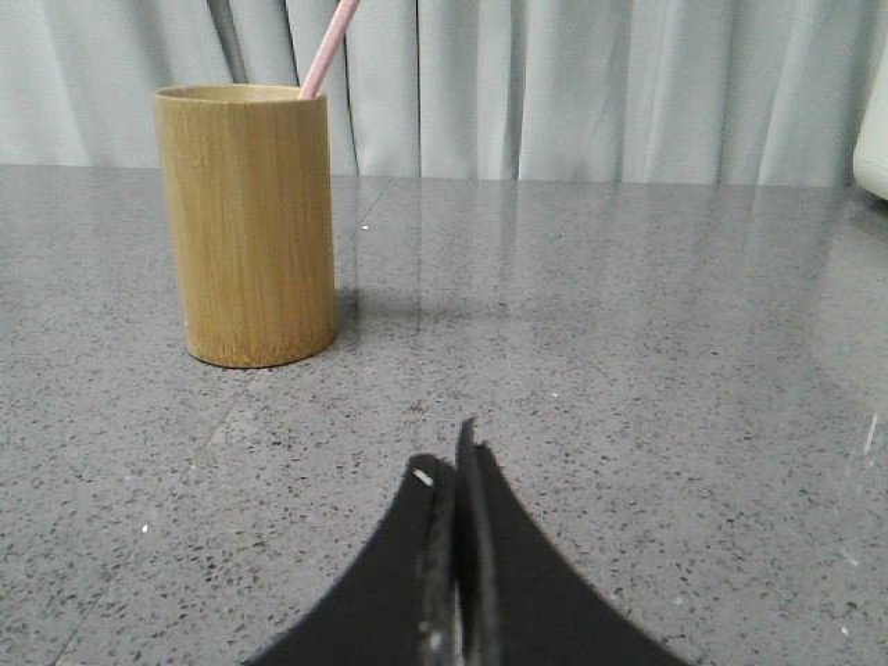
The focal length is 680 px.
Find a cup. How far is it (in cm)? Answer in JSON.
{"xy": [244, 153], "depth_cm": 30.5}
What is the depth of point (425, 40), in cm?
70.6
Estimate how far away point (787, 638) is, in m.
0.199
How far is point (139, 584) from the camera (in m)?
0.217
